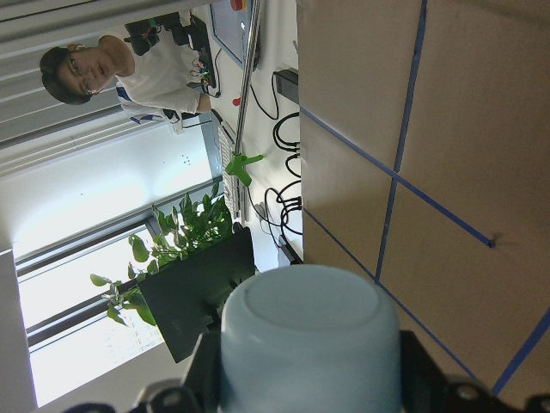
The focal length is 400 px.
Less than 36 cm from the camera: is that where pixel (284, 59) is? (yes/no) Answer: No.
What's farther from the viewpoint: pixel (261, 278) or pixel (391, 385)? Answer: Pixel (261, 278).
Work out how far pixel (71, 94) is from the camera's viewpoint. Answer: Approximately 136.0 cm.
